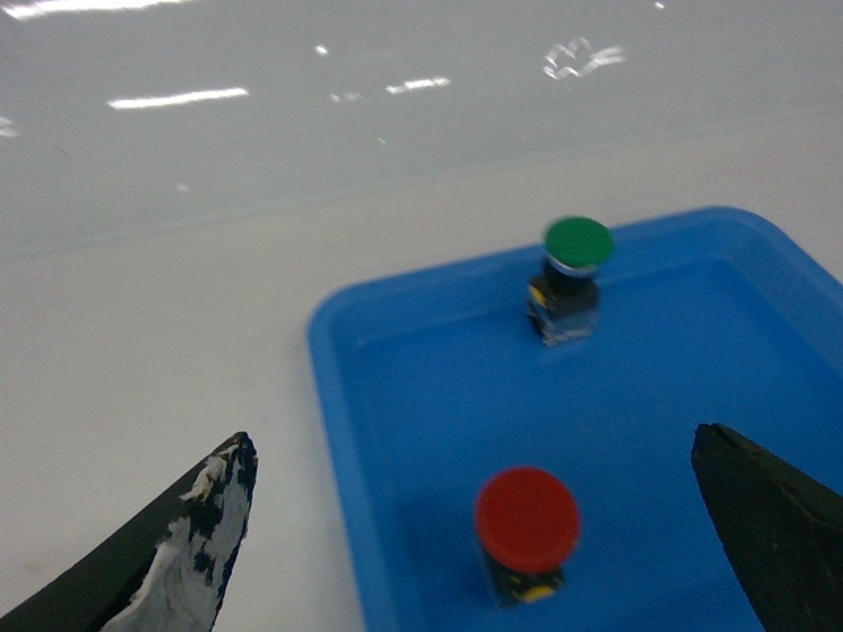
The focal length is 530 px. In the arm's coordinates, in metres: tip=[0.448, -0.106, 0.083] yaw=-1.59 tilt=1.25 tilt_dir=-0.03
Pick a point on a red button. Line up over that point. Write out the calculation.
Red button: at (527, 520)
Where the gripper would land: below the picture
Offset right in the picture ≈ 0.026 m
Offset up in the picture ≈ 0.025 m
Picture right, in the arm's axes = (cos(yaw), sin(yaw)) = (cos(-1.59), sin(-1.59)) = (-0.019, -1.000)
Picture up, in the arm's axes = (-sin(yaw), cos(yaw)) = (1.000, -0.019)
Move = offset right × picture right + offset up × picture up = 0.026 × (-0.019, -1.000) + 0.025 × (1.000, -0.019) = (0.025, -0.026) m
New position = tip + move = (0.448, -0.106) + (0.025, -0.026) = (0.473, -0.132) m
Distance to move = √(0.025² + (-0.026)²) = 0.036 m
Lined up to begin with (within 0.02 m)? 0.036 ≥ 0.02, so no
